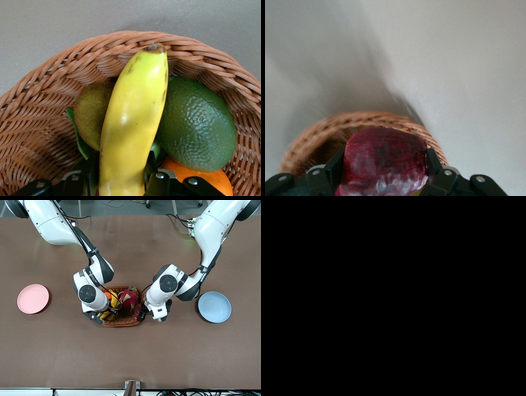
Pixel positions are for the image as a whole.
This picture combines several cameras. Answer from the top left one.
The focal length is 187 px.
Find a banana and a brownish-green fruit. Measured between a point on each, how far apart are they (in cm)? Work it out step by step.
Banana: pixel (133, 121), depth ≈ 11.8 cm
Brownish-green fruit: pixel (89, 116), depth ≈ 14.8 cm
Difference across the image ≈ 3.4 cm
Depth difference = 14.8 - 11.8 = 3.0 cm
Distance = sqrt(difference across the image^2 + depth difference^2) = sqrt(3.4^2 + 3.0^2) = 4.5 cm
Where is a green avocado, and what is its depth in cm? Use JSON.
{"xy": [197, 125], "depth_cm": 13.8}
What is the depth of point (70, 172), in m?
0.124
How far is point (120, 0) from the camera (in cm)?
17.9
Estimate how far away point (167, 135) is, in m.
0.148
